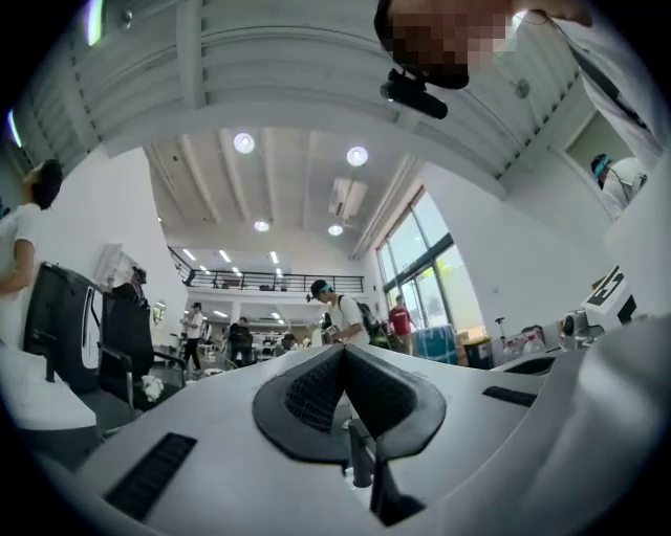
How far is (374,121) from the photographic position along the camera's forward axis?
101.0 centimetres

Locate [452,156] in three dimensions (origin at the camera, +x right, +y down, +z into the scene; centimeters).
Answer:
(110.1, -109.6, 118.7)

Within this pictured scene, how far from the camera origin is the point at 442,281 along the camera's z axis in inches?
126.06

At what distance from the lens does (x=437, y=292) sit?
3321 millimetres

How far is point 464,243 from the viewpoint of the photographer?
95.22 inches

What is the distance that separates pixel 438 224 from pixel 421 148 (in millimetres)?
2702

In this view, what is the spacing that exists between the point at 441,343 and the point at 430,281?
2005 millimetres

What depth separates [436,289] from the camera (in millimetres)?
3374

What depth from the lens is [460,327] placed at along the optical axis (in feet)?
8.445

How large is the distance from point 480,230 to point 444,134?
1.736m

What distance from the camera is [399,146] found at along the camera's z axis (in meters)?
1.179

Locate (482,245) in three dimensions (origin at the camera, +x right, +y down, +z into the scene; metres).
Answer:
(2.313, -0.355, 2.073)

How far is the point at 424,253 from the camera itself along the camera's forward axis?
148.36 inches

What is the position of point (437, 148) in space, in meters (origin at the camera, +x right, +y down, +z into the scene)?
(0.906, -1.117, 1.142)

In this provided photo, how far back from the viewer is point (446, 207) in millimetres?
2845

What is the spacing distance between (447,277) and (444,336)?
5.337 ft
